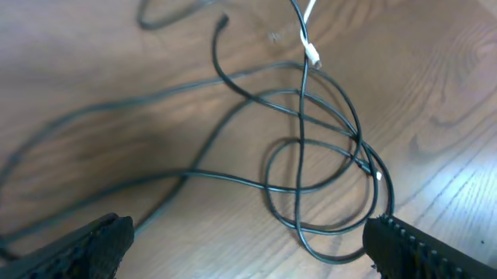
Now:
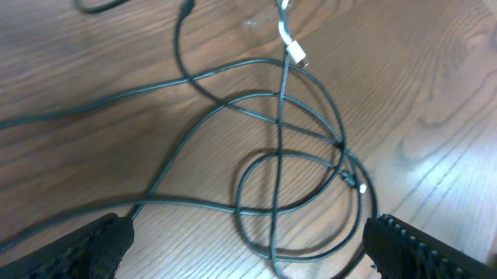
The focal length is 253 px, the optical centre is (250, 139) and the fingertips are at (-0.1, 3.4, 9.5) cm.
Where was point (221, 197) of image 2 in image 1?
[252, 175]
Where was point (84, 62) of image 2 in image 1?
[142, 67]
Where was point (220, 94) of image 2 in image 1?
[251, 91]
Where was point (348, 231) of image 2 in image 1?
[365, 213]
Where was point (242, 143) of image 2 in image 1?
[270, 132]
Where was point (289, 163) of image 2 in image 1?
[310, 150]
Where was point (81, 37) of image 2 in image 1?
[141, 48]
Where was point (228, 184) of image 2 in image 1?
[258, 165]
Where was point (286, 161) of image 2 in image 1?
[308, 149]
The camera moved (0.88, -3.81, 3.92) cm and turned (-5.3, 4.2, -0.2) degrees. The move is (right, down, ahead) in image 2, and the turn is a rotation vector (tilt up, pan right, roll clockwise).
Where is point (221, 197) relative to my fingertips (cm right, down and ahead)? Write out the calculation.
Same point in image 1: (252, 175)
Lens distortion: small
Corrected for the turn = (252, 175) rotated by (5.3, -4.2, 0.2) degrees = (233, 151)
Shift in y = 151 - 197 = -46 px
Pixels from centre = 151 - 139 = 12 px
Depth = (focal length × move down - pixels from centre × move ahead) / shift = (253 × (-3.81) - 12 × 3.92) / (-46) = (-963.93 - 47.04) / (-46) = -1010.97 / (-46) = 22.0 cm
Right of the camera = (x - centre x) × depth / focal length = (221 - 250) × 22.0 / 253 = -2.5 cm
Down from the camera = (y - centre y) × depth / focal length = (197 - 139) × 22.0 / 253 = 5.0 cm
Offset = (right, down, depth) - fingertips = (-2.5, 5.0, 22.0) - (-0.1, 3.4, 9.5) = (-2.4, 1.6, 12.5) cm
Would the fingertips close on that exact spot? no
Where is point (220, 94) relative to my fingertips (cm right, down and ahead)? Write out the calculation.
Same point in image 1: (251, 91)
Lens distortion: small
Corrected for the turn = (251, 91) rotated by (5.3, -4.2, 0.2) degrees = (232, 66)
Shift in y = 66 - 94 = -28 px
Pixels from centre = 66 - 139 = -73 px
Depth = (focal length × move down - pixels from centre × move ahead) / shift = (253 × (-3.81) - (-73) × 3.92) / (-28) = (-963.93 - (-286.16)) / (-28) = -677.77 / (-28) = 24.2 cm
Right of the camera = (x - centre x) × depth / focal length = (220 - 250) × 24.2 / 253 = -2.9 cm
Down from the camera = (y - centre y) × depth / focal length = (94 - 139) × 24.2 / 253 = -4.3 cm
Offset = (right, down, depth) - fingertips = (-2.9, -4.3, 24.2) - (-0.1, 3.4, 9.5) = (-2.8, -7.7, 14.7) cm
Would the fingertips close on that exact spot? no
